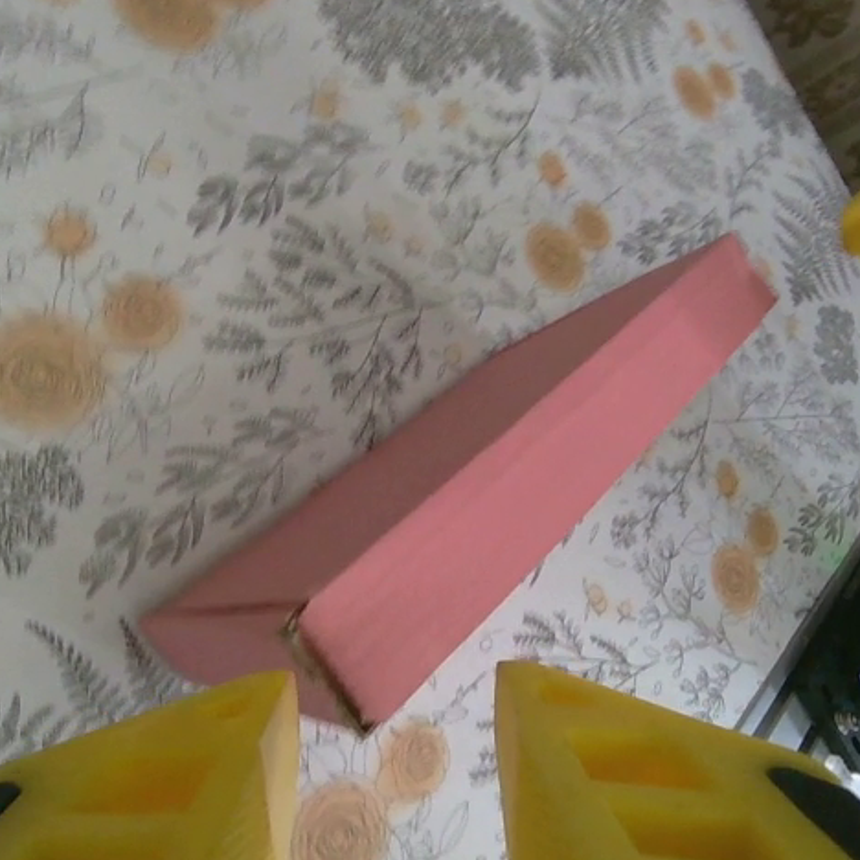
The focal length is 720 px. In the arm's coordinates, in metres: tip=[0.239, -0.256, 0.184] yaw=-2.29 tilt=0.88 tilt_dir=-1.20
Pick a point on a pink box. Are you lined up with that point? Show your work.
Pink box: pixel (375, 577)
Going straight down, the gripper lands at: (138, 677)
Error right in the picture ~ 0.017 m
Error up in the picture ~ 0.020 m
Picture right, in the arm's axes = (cos(yaw), sin(yaw)) = (cos(-2.29), sin(-2.29)) = (-0.659, -0.752)
Picture up, in the arm's axes = (-sin(yaw), cos(yaw)) = (0.752, -0.659)
Move = error right * picture right + error up * picture up = 0.017 * (-0.659, -0.752) + 0.020 * (0.752, -0.659) = (0.004, -0.026) m
New position = tip + move = (0.239, -0.256) + (0.004, -0.026) = (0.243, -0.282) m
Distance to move = sqrt(0.004**2 + (-0.026)**2) = 0.026 m
Lined up (within 0.02 m)? 0.026 >= 0.02, so no
